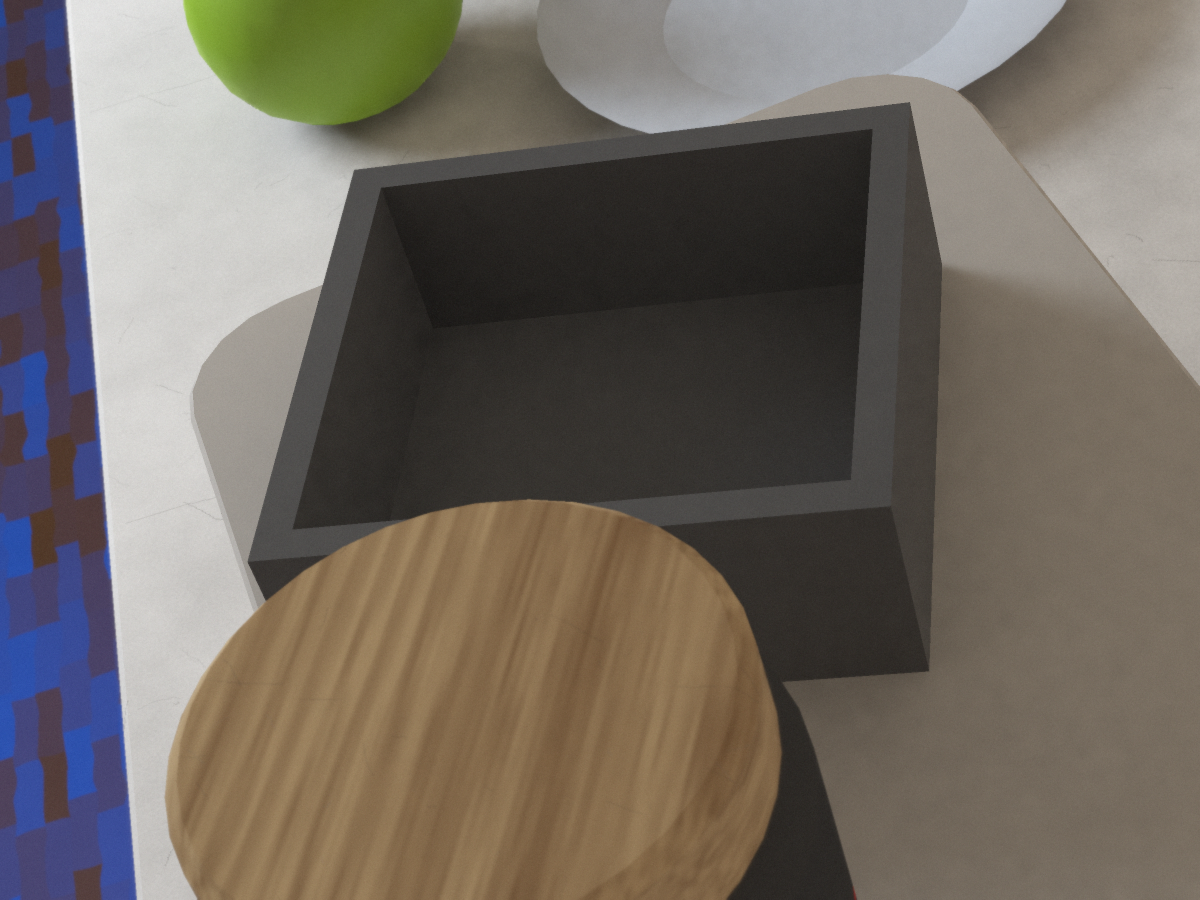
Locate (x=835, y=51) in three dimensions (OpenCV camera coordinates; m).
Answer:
(0.068, -0.116, 0.798)

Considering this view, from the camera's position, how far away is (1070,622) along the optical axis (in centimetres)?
41.9

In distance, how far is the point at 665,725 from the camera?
27.4 cm

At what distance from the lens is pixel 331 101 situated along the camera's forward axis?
804 millimetres

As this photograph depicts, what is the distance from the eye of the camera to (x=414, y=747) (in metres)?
0.280

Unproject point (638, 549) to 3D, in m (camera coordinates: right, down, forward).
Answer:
(0.004, 0.011, 0.292)

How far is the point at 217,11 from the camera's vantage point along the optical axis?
0.793m

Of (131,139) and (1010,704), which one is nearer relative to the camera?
(1010,704)

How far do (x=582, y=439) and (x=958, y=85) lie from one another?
0.314m

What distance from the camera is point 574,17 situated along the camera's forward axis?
823mm

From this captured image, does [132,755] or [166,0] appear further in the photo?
[166,0]

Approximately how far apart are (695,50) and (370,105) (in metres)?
0.098

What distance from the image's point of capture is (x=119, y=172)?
2.779 feet

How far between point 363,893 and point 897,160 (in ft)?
0.710

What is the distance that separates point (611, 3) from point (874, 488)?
1.498 feet

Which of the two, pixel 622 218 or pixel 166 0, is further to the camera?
pixel 166 0

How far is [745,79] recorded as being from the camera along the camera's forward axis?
31.43 inches
